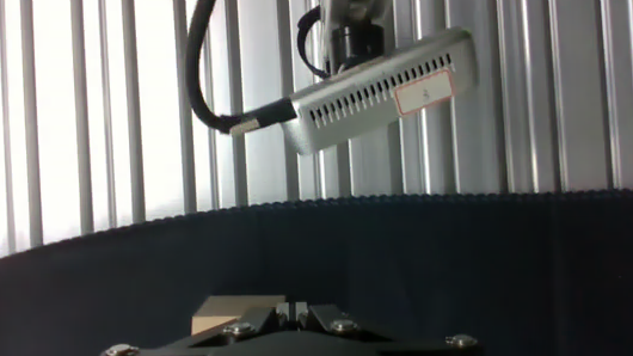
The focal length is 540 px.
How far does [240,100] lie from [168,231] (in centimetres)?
11.2

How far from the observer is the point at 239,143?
407 mm

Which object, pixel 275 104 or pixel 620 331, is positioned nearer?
pixel 275 104

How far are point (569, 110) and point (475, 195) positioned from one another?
93mm

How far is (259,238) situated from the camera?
40.5 cm

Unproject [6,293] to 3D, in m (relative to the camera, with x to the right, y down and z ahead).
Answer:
(-0.233, 0.087, 0.404)

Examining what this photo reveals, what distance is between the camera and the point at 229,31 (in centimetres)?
40.5

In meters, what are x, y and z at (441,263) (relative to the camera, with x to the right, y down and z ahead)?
(0.093, 0.063, 0.406)

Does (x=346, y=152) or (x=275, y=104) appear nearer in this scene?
(x=275, y=104)

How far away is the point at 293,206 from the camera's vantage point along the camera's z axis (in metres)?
0.405

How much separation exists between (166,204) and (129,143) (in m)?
0.054

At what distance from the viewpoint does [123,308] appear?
40.6cm

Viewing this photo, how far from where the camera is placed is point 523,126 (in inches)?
15.99

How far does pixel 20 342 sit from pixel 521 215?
1.266 feet

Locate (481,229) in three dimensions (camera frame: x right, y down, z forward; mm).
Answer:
(122, 38, 405)

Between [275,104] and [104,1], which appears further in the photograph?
[104,1]

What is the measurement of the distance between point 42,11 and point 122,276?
210 mm

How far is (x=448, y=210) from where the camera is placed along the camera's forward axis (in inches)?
15.93

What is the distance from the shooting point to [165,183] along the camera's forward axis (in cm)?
40.7

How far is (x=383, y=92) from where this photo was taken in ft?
0.729

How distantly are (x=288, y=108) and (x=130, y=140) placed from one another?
0.737ft
